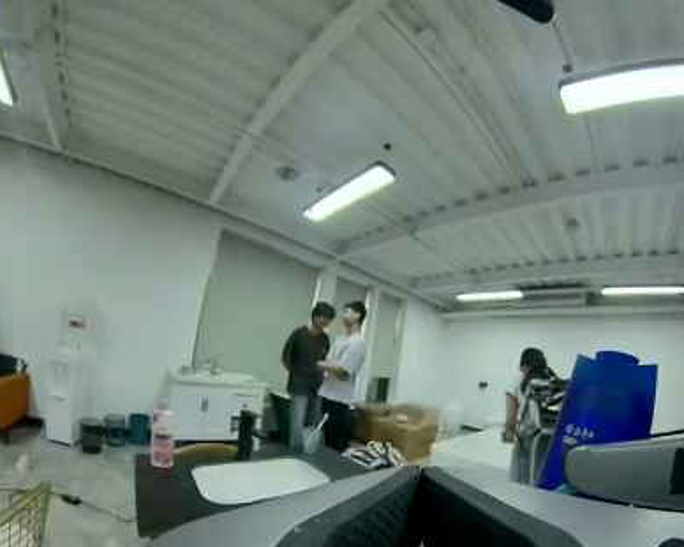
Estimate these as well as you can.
I need to know: is the surface at (191, 330) over 5 m from the camera?
Answer: nope
Say whether the surface at (554, 202) is located less than 4 m from the camera that shot this.
Answer: yep
Camera-to-surface at (244, 297) range, in m? Roughly is fine.
Answer: roughly 3.5 m
